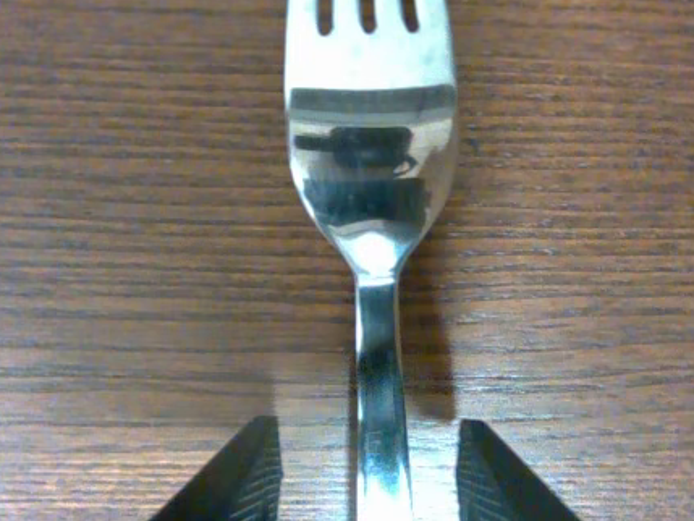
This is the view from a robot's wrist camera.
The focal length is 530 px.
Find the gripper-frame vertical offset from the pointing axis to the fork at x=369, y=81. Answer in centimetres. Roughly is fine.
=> 6 centimetres up
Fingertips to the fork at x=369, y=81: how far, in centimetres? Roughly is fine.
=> 6 centimetres
